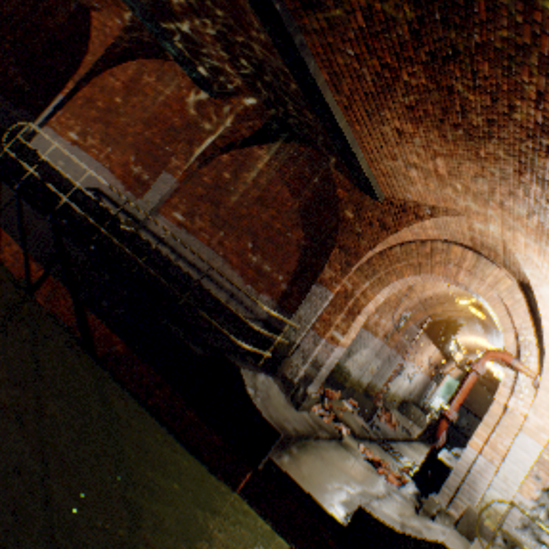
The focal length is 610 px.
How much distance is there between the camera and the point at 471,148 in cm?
777

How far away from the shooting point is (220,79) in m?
13.6

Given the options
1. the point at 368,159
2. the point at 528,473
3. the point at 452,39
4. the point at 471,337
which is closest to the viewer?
the point at 452,39

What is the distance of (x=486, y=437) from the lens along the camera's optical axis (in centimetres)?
1194

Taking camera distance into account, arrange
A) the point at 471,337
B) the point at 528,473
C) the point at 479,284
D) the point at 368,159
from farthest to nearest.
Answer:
the point at 471,337
the point at 479,284
the point at 528,473
the point at 368,159

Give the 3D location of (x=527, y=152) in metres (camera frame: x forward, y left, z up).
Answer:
(6.60, -2.92, 1.39)

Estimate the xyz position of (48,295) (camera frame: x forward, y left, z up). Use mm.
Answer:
(13307, 4294, -248)

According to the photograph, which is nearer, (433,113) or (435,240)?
(433,113)

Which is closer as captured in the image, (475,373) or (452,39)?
(452,39)

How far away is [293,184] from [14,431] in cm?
715

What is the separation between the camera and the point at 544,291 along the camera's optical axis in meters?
10.8

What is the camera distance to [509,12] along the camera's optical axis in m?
4.48

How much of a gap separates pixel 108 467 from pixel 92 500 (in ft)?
1.69

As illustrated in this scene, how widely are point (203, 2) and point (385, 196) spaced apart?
5.16 meters

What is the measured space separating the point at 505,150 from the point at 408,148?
7.79 ft

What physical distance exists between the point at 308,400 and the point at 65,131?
389 inches

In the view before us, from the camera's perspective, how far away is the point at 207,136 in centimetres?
1522

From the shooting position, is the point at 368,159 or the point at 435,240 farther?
the point at 435,240

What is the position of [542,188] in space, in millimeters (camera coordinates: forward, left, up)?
(7147, -3331, 1046)

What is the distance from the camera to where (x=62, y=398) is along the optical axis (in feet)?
41.3

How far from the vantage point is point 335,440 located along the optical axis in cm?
1437

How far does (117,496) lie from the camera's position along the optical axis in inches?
463

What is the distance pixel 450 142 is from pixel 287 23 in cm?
282
